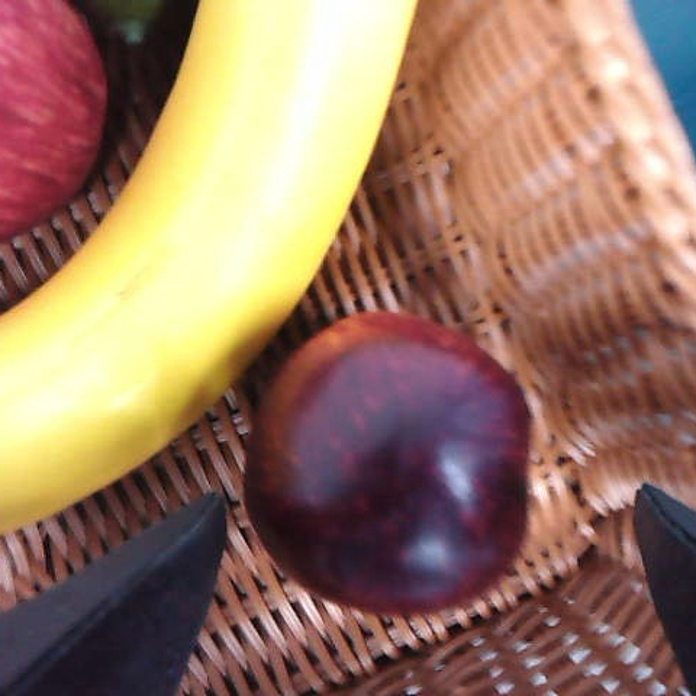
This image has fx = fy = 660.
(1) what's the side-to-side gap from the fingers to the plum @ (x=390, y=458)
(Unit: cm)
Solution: left: 0.8 centimeters
